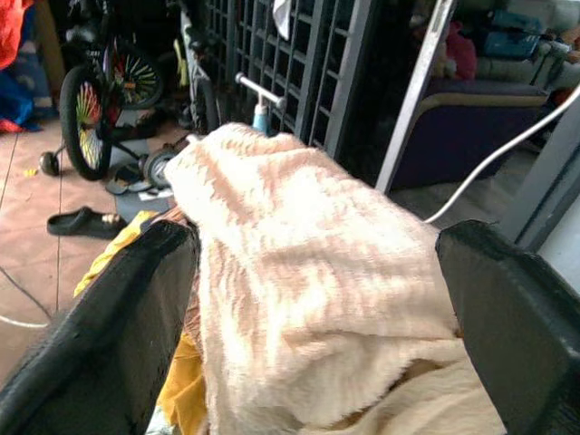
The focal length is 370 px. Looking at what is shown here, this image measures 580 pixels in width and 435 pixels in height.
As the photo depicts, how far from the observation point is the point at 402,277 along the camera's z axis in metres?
0.198

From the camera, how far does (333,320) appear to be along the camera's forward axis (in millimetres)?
178

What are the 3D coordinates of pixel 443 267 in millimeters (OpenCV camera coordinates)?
(43, 15, 104)

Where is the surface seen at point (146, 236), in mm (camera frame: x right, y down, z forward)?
(-33, 5, 83)

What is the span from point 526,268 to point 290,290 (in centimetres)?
13.1

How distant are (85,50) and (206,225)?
147.6 centimetres

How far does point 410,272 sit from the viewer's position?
200 mm

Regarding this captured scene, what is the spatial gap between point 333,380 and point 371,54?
3.662ft

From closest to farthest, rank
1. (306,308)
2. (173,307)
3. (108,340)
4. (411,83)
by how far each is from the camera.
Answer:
(108,340)
(173,307)
(306,308)
(411,83)

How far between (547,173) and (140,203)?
4.160 feet

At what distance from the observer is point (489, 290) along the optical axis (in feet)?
0.258

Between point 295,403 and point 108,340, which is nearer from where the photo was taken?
point 108,340

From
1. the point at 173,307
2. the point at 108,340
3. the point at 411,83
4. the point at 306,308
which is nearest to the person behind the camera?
the point at 108,340

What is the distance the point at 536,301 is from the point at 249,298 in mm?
150

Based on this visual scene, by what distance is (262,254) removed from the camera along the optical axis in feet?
0.643

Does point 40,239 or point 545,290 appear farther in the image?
point 40,239

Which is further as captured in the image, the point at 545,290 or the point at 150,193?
the point at 150,193

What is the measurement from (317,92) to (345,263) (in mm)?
1196

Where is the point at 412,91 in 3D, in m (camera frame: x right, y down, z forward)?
(0.363, -0.365, 1.102)

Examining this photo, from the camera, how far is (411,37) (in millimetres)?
1076

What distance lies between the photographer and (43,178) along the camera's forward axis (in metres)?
1.428

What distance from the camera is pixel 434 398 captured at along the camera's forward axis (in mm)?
192

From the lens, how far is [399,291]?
7.55 inches
